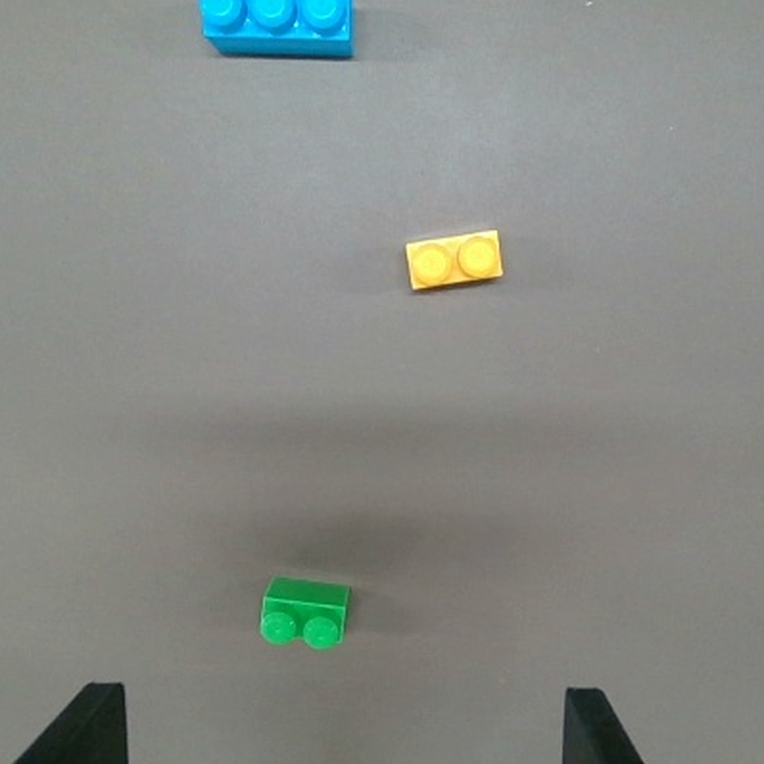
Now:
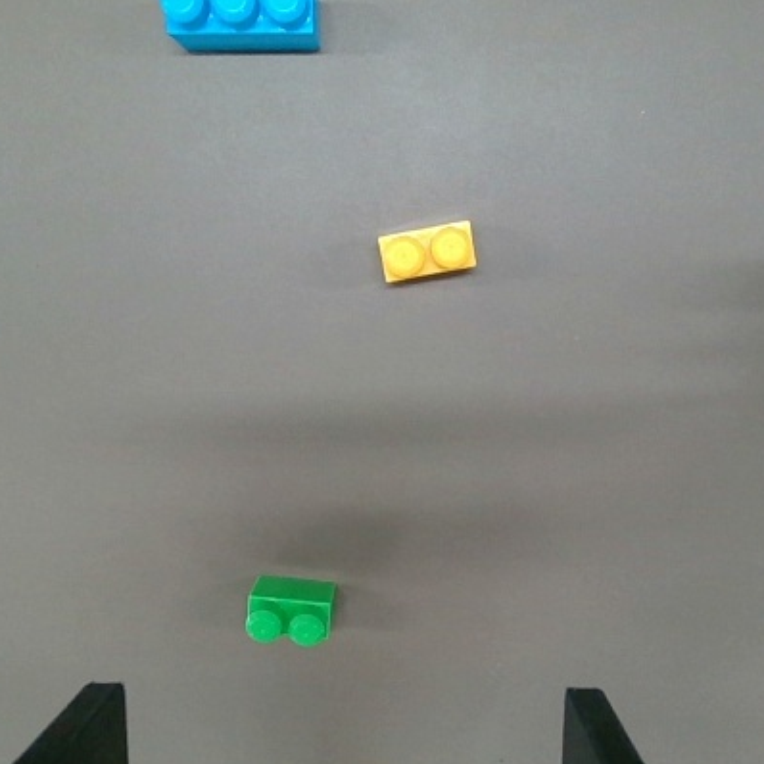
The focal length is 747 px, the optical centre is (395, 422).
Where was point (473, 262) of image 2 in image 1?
[500, 271]
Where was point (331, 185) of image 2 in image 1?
[359, 190]
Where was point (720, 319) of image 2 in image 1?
[740, 335]
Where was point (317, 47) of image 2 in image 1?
[351, 53]
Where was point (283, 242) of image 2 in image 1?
[309, 246]
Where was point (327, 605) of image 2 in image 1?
[341, 609]
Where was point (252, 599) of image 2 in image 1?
[267, 601]
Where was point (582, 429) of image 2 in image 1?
[600, 440]
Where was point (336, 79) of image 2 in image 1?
[368, 86]
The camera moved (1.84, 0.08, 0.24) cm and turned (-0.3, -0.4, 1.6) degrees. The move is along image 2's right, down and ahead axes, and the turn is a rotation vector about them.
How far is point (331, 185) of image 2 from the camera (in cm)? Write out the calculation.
In image 1: (359, 190)
Lens distortion: small
With the camera's turn undone = (359, 190) rotated by (0.3, 0.4, -1.6) degrees = (358, 187)
Shift in x = 358 - 331 = 27 px
Pixels from centre = 358 - 395 = -37 px
Depth = (focal length * move right - pixels from centre * move ahead) / shift = (747 * 1.84 - (-37) * 0.24) / 27 = (1374.48 - (-8.88)) / 27 = 1383.36 / 27 = 51.2 cm
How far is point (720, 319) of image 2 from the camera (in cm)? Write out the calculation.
In image 1: (740, 335)
Lens distortion: small
With the camera's turn undone = (740, 335) rotated by (0.3, 0.4, -1.6) degrees = (744, 321)
Shift in x = 744 - 720 = 24 px
Pixels from centre = 744 - 395 = 349 px
Depth = (focal length * move right - pixels from centre * move ahead) / shift = (747 * 1.84 - 349 * 0.24) / 24 = (1374.48 - 83.76) / 24 = 1290.72 / 24 = 53.8 cm
